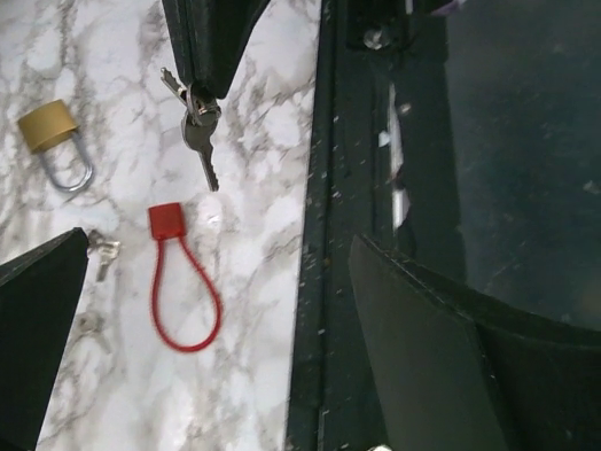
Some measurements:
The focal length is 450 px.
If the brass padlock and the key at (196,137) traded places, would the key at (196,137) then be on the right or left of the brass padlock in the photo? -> left
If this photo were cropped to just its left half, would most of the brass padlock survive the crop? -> yes
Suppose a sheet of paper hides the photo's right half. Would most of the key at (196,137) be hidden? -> no
